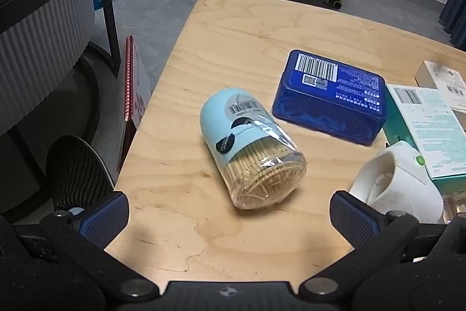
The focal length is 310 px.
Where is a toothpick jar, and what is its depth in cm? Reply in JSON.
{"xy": [253, 149], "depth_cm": 17.7}
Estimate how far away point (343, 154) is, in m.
0.24
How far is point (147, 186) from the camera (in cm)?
20.2
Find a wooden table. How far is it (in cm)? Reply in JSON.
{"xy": [253, 46], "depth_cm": 32.3}
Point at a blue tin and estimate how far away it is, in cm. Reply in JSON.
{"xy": [330, 96], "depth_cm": 23.2}
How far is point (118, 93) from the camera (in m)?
0.78
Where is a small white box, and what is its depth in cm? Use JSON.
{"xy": [450, 94], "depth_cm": 27.1}
